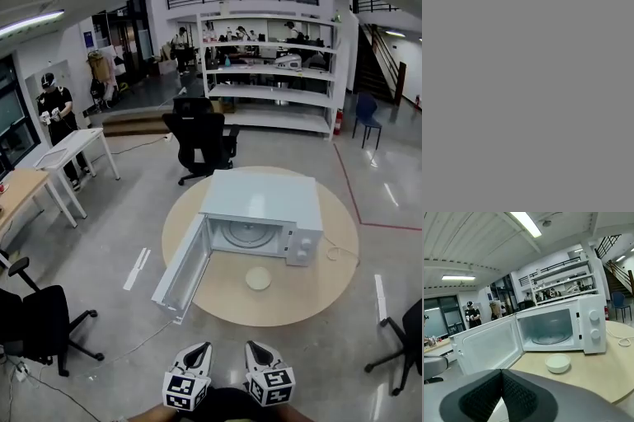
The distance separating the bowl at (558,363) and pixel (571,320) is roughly 0.7 ft.
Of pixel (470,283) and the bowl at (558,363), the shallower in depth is the bowl at (558,363).
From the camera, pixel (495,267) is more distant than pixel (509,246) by 3.3 ft.
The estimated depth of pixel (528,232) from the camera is 6.8 ft.
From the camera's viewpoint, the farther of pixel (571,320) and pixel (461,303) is pixel (461,303).
